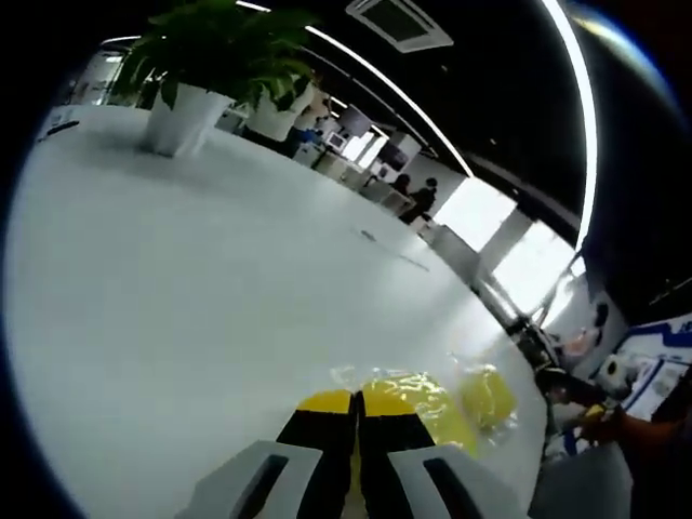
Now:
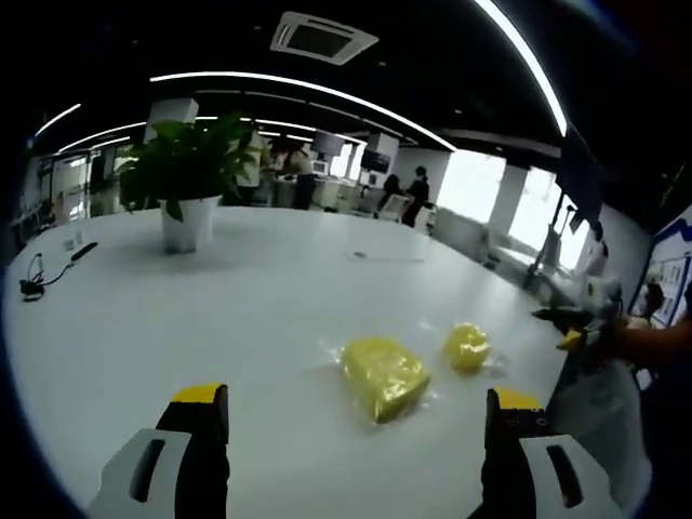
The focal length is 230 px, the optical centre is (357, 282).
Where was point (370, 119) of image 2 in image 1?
[403, 117]
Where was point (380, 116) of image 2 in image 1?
[414, 117]
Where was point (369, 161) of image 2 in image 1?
[386, 154]
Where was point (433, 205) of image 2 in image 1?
[429, 219]
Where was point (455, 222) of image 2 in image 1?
[451, 242]
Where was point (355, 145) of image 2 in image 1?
[376, 136]
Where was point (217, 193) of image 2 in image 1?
[230, 93]
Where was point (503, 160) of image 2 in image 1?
[514, 203]
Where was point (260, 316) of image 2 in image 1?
[214, 271]
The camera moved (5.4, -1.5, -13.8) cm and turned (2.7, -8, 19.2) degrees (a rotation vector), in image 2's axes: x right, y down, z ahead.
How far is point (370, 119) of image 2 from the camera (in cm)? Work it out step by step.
In image 1: (403, 117)
Lens distortion: too large to triangulate
Depth by eye ≈ 468.6 cm
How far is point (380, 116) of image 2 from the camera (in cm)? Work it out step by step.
In image 1: (414, 117)
Lens distortion: too large to triangulate
Depth by eye ≈ 444.1 cm
